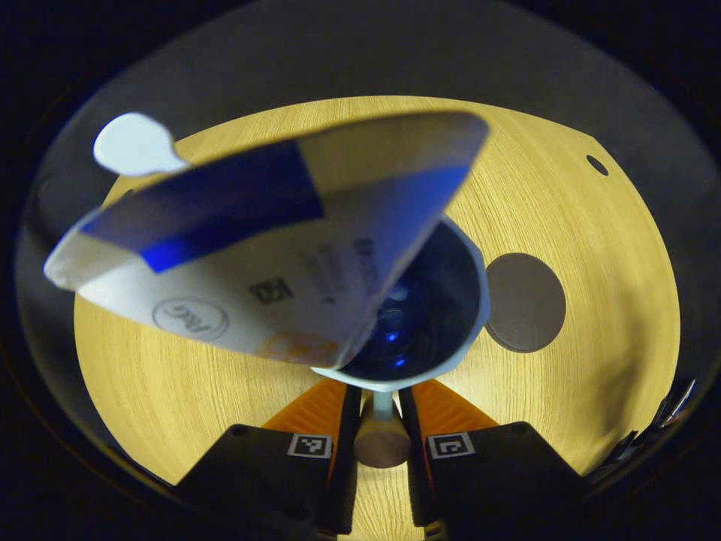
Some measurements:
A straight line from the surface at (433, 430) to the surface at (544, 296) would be eighteen centimetres long.
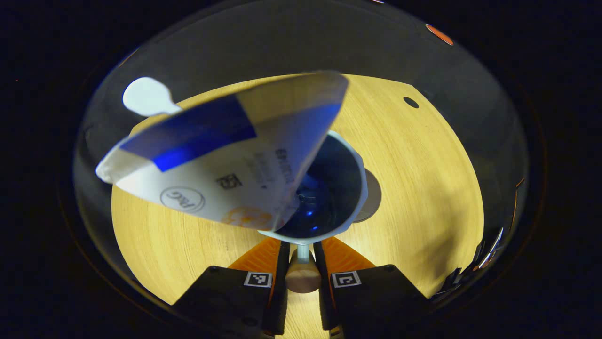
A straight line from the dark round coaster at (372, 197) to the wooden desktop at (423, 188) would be seventeen centimetres long.
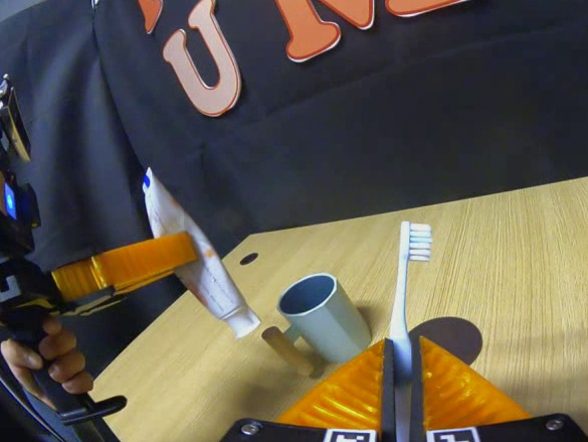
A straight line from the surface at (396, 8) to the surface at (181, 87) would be sixty-three centimetres long.
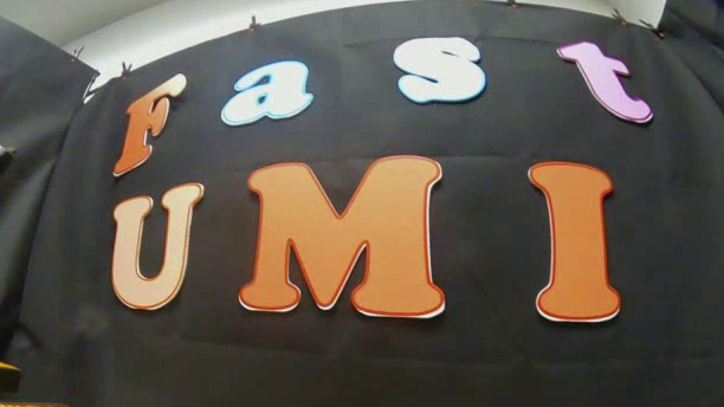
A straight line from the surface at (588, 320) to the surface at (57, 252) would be one hundred twenty-nine centimetres long.
